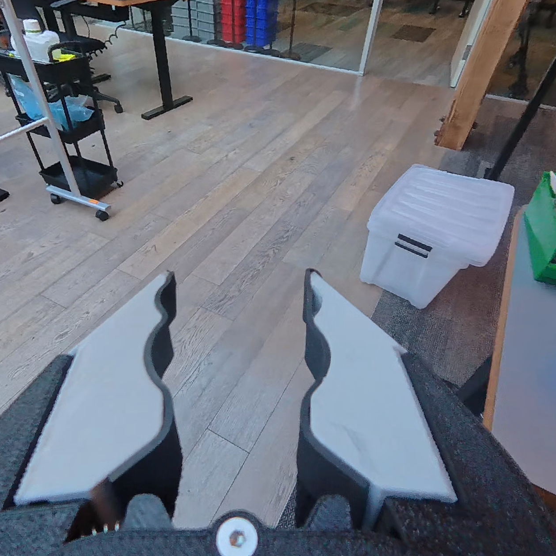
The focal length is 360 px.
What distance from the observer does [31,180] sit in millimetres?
2185

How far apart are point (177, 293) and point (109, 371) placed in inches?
61.39

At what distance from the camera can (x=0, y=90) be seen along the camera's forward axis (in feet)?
10.606

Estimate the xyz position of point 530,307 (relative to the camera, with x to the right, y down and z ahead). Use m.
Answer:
(0.472, 0.065, 0.723)

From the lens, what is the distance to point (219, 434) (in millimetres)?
1130

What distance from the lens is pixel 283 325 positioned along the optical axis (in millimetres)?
1502

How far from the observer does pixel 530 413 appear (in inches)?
21.81

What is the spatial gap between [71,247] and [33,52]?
0.866m

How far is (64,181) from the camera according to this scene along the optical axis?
2.088 metres

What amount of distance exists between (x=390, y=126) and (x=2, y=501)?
345.7 cm

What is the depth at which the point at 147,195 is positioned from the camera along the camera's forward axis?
7.071ft

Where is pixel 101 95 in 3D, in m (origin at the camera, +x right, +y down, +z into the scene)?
(-1.448, -1.438, 2.919)

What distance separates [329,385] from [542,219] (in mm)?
932

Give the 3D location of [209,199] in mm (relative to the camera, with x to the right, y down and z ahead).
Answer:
(-429, -451, 2169)

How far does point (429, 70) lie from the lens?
14.428 feet

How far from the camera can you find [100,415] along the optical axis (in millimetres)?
70
